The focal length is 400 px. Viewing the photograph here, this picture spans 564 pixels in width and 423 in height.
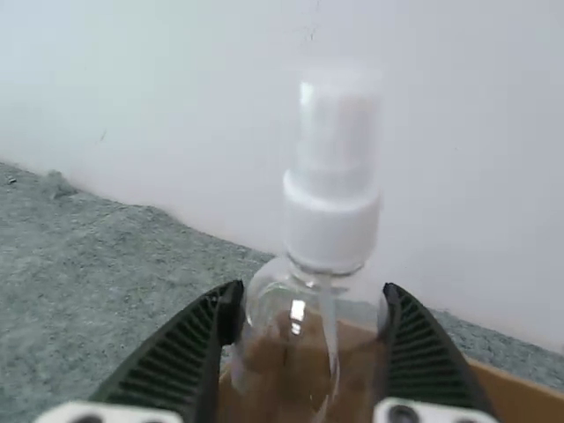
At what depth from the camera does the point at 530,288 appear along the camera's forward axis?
242 mm

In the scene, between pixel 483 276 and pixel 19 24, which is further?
pixel 19 24

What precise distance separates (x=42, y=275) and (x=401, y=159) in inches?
9.35

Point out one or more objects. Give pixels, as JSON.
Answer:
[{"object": "clear bottle", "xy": [304, 330]}]

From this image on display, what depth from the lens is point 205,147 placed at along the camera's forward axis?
305mm

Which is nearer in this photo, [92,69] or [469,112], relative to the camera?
[469,112]

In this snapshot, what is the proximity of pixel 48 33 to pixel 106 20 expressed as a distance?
0.067m

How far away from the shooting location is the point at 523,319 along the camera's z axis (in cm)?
25.0

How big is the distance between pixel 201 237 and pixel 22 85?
0.225 metres

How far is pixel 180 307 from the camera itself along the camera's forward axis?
0.241m

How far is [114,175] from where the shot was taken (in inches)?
13.91

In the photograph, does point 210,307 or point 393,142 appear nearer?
point 210,307

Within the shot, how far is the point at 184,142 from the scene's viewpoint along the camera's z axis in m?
0.311

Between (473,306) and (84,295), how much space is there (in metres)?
0.245

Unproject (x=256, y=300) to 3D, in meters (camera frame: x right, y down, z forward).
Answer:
(-0.010, 0.026, 0.117)

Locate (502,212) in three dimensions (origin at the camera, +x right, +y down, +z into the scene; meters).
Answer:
(0.124, 0.000, 0.233)

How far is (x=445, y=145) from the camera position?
23.4 cm

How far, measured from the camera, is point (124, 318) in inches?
8.99
